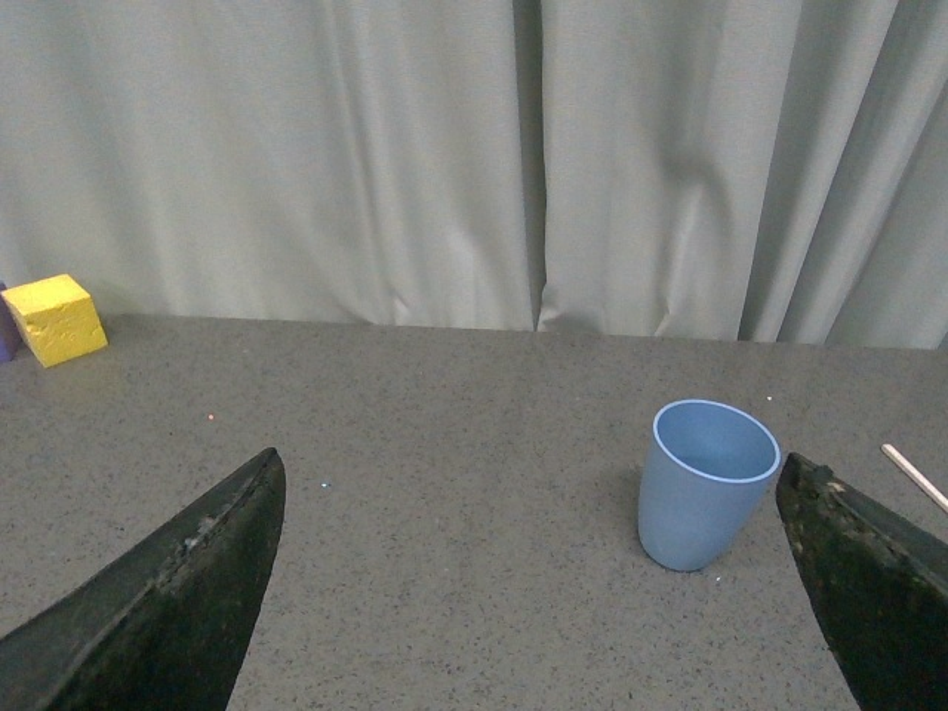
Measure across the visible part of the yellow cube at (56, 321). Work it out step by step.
Actual size ≈ 8.1 cm
Opposite edges: (41, 280), (70, 358)
Size in the image = √((70 − 41)² + (358 − 280)²) = 83 px
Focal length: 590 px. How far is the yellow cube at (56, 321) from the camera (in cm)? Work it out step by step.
Depth = focal length × actual size / size in the image = 590 × 8.1 / 83 = 57.6 cm
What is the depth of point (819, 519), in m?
0.086
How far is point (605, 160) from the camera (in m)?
0.558
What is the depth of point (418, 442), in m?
0.512
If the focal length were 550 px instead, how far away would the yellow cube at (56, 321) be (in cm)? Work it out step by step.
Depth = focal length × actual size / size in the image = 550 × 8.1 / 83 = 53.7 cm
